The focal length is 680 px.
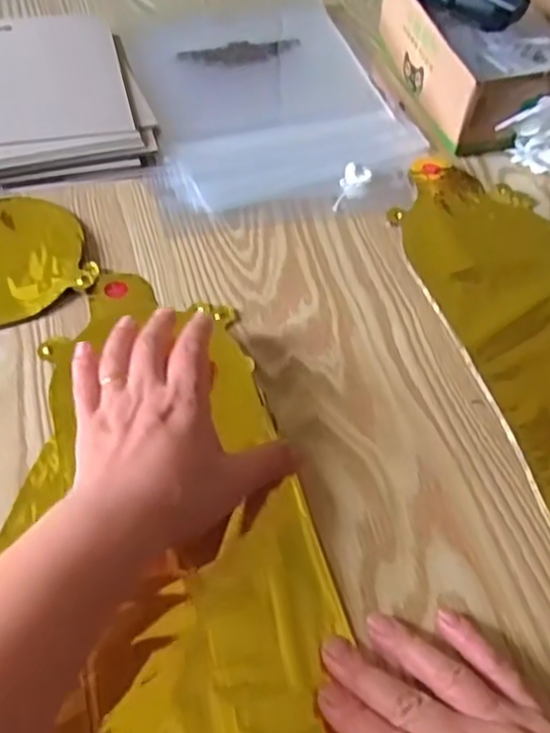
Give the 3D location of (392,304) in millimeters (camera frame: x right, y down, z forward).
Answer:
(82, -43, 474)

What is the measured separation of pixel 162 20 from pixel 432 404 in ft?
1.56

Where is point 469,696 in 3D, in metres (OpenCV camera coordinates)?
(0.088, 0.149, 0.307)

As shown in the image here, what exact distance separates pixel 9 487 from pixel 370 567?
8.02 inches

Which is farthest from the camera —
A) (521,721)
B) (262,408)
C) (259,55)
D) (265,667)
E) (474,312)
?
(259,55)

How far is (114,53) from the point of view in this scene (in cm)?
59.7

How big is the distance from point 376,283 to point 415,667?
258 millimetres

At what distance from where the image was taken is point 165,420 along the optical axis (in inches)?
13.70

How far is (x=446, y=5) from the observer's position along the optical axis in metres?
0.57

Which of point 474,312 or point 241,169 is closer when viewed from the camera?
point 474,312

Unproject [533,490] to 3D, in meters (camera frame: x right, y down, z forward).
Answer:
(0.150, 0.072, 0.393)

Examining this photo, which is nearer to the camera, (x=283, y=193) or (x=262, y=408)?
(x=262, y=408)

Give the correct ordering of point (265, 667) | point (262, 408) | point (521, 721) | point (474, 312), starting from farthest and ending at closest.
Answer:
point (474, 312) → point (262, 408) → point (265, 667) → point (521, 721)

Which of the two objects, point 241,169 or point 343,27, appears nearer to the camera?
point 241,169

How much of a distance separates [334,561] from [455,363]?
0.16m

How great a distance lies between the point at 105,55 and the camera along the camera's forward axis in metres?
0.59

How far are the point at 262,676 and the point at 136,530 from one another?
9.7 centimetres

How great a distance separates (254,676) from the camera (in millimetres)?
330

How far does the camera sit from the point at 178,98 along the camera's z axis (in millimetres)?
588

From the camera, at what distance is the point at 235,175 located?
0.54 meters

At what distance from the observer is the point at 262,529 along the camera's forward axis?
37.3cm

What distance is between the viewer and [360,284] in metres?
0.48

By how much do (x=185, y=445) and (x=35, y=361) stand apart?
148 mm
